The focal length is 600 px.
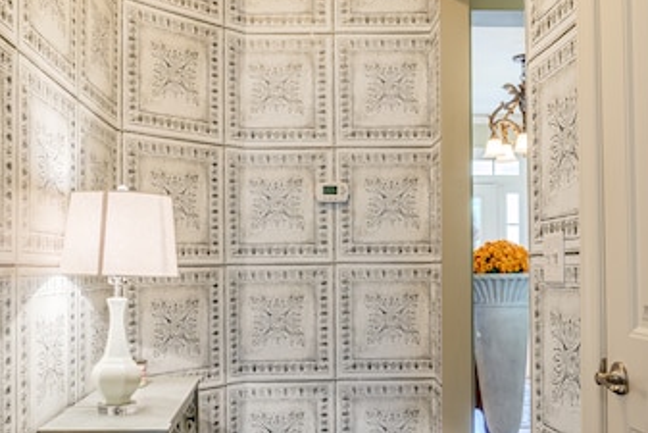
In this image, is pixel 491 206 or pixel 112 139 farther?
pixel 491 206

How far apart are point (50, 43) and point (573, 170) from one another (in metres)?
1.50

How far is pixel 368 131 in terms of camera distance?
297 centimetres

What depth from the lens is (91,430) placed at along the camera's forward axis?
5.26ft

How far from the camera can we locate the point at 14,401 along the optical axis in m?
1.47

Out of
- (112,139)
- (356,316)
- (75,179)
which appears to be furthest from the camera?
(356,316)

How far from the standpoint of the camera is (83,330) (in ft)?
6.70

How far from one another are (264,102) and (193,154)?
45 centimetres

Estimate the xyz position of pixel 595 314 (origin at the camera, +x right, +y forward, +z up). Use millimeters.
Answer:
(587, 1323, -215)

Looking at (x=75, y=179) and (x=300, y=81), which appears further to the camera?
(x=300, y=81)

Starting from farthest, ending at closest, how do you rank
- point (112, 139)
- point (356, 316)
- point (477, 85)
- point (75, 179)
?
point (477, 85), point (356, 316), point (112, 139), point (75, 179)

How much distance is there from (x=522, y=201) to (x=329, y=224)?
4965 mm

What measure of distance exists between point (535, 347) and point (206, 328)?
154 centimetres

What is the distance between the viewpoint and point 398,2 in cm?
304

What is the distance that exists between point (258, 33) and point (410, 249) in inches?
50.4

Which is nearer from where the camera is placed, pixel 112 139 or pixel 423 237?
pixel 112 139

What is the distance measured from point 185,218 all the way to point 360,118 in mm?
977

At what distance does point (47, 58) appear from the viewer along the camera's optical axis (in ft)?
5.77

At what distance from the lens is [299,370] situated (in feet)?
9.39

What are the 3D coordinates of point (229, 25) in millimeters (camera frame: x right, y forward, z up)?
(-455, 2922, 905)

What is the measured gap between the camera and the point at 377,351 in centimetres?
291

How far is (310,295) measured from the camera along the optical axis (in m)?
2.90

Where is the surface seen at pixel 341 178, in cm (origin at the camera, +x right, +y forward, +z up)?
(8, 294, 18)
